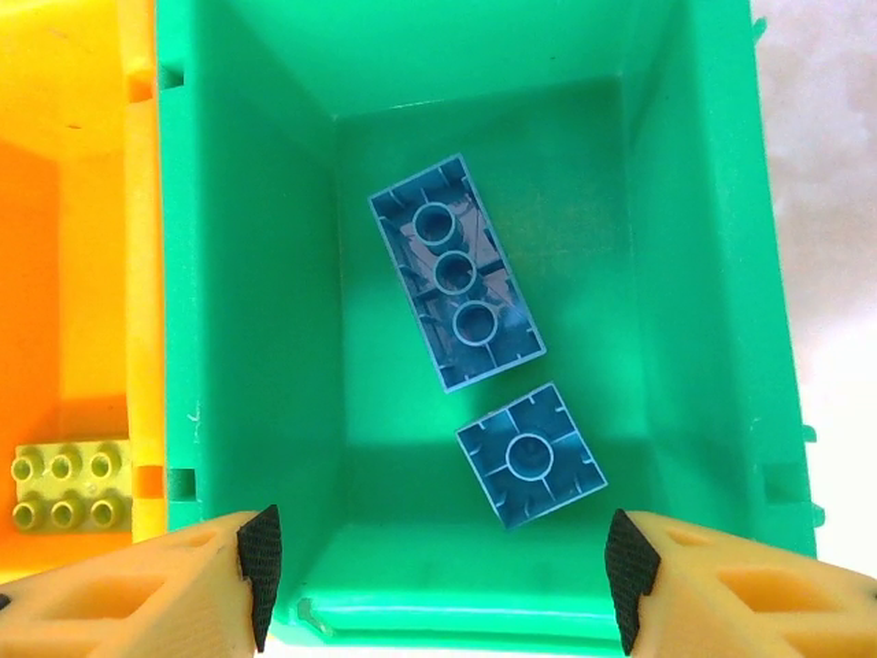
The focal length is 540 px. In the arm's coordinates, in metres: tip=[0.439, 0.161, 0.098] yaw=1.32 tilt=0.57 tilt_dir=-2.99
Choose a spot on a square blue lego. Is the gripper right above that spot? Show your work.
Square blue lego: at (535, 465)
Where the gripper would land: (493, 474)
Gap right in the picture ≈ 0.012 m
Gap up in the picture ≈ 0.003 m
Picture right, in the arm's axes = (cos(yaw), sin(yaw)) = (cos(1.32), sin(1.32)) = (0.248, 0.969)
Picture up, in the arm's axes = (-sin(yaw), cos(yaw)) = (-0.969, 0.248)
Move = gap right × picture right + gap up × picture up = 0.012 × (0.248, 0.969) + 0.003 × (-0.969, 0.248) = (0.000, 0.012) m
Goal = tip + move = (0.439, 0.161) + (0.000, 0.012) = (0.439, 0.173) m
Length of the move = √(0.000² + 0.012²) = 0.012 m
Lined up (within 0.02 m)? 0.012 < 0.02, so yes
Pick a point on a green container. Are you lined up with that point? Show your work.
Green container: at (600, 119)
Where the gripper would land: (493, 474)
Gap right in the picture ≈ 0.033 m
Gap up in the picture ≈ 0.109 m
Picture right, in the arm's axes = (cos(yaw), sin(yaw)) = (cos(1.32), sin(1.32)) = (0.248, 0.969)
Picture up, in the arm's axes = (-sin(yaw), cos(yaw)) = (-0.969, 0.248)
Move = gap right × picture right + gap up × picture up = 0.033 × (0.248, 0.969) + 0.109 × (-0.969, 0.248) = (-0.097, 0.059) m
Goal = tip + move = (0.439, 0.161) + (-0.097, 0.059) = (0.342, 0.220) m
Length of the move = √((-0.097)² + 0.059²) = 0.114 m
Lined up (within 0.02 m)? 0.114 ≥ 0.02, so no
